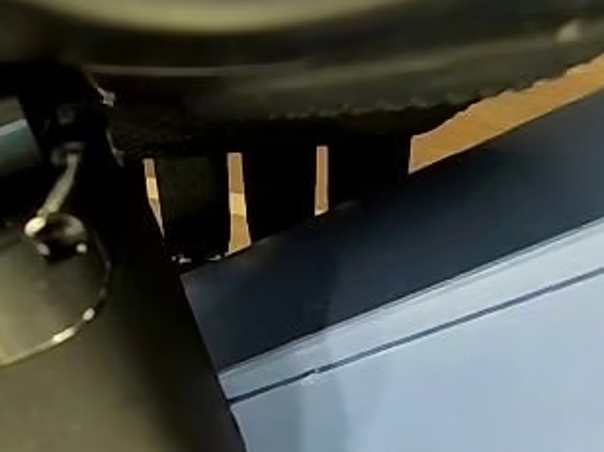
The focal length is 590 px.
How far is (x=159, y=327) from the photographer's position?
0.069 meters

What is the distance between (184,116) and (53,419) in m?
0.038

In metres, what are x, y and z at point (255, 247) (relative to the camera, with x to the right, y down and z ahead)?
(-0.009, 0.004, 0.113)

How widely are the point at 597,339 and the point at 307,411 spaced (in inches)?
1.87

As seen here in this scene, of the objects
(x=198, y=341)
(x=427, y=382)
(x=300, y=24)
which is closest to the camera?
(x=300, y=24)

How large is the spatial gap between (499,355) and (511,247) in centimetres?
1.9

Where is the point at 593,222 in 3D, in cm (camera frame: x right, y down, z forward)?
(4.1, 0.0, 9.3)

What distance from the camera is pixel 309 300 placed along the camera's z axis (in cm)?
10.0

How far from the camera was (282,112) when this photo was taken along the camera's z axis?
6.9cm

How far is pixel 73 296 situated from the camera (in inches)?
2.37

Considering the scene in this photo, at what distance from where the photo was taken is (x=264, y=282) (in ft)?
0.349

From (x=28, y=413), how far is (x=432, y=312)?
0.061 metres

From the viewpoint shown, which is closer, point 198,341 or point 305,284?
point 198,341

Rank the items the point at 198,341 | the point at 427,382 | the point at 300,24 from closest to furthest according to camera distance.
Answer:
the point at 300,24
the point at 198,341
the point at 427,382

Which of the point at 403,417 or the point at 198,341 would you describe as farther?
the point at 403,417

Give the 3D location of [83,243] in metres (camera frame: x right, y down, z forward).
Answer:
(-0.023, 0.002, 0.060)

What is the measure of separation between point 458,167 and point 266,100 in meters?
0.058

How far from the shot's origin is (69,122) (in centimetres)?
6.5

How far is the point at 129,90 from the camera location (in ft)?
0.204

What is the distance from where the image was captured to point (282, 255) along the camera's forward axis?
10.9 centimetres

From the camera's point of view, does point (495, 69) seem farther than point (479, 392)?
No

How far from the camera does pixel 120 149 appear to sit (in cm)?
7.2

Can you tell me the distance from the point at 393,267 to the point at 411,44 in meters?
0.047
